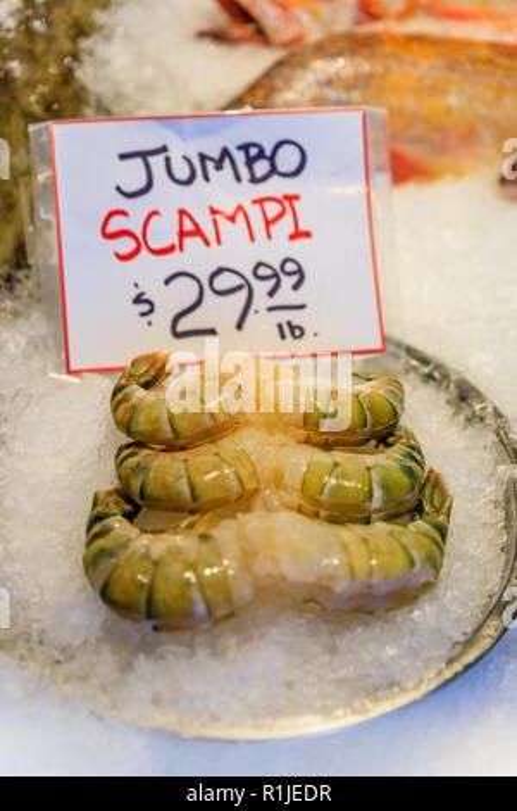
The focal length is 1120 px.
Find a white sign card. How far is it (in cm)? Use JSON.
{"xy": [214, 233], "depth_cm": 52.5}
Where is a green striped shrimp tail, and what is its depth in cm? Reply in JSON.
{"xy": [155, 568], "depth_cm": 40.0}
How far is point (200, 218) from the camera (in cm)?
52.5
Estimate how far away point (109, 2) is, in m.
0.61
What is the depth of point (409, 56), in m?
0.61
